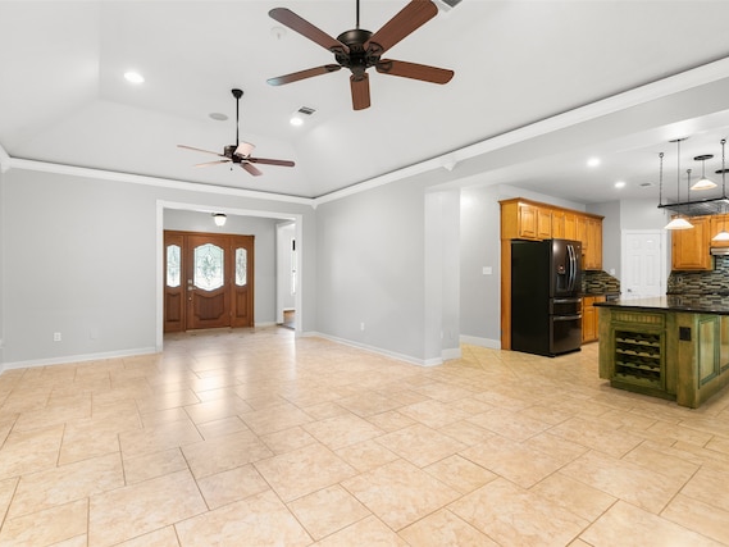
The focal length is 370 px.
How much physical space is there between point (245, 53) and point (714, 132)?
5.06 meters

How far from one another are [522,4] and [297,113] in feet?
9.72

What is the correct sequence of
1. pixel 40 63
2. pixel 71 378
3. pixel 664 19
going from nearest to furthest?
pixel 664 19 < pixel 40 63 < pixel 71 378

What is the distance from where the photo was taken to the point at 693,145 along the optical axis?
4664mm

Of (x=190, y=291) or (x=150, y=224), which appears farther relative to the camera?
(x=190, y=291)

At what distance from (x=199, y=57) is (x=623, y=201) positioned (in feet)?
26.6

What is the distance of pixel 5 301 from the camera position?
4883 mm

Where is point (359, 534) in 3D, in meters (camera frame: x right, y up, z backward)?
(-0.03, -1.30, -1.86)

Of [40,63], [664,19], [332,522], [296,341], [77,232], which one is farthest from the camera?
[296,341]

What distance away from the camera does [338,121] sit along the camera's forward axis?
5.12m

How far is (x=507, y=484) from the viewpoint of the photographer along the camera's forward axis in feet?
7.57

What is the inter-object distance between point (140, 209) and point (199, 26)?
143 inches

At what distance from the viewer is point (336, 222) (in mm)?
7123

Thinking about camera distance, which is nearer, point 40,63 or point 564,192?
point 40,63

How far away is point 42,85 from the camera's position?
3709mm

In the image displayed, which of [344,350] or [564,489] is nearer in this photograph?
[564,489]

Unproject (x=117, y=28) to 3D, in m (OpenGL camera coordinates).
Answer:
(-2.16, 2.13, -3.23)

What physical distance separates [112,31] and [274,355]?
14.5ft

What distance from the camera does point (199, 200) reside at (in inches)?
254

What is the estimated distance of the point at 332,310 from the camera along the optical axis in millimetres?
7212

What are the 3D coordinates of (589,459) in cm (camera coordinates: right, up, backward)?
(157, -130, -262)

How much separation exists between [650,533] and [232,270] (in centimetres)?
852

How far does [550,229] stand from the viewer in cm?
670
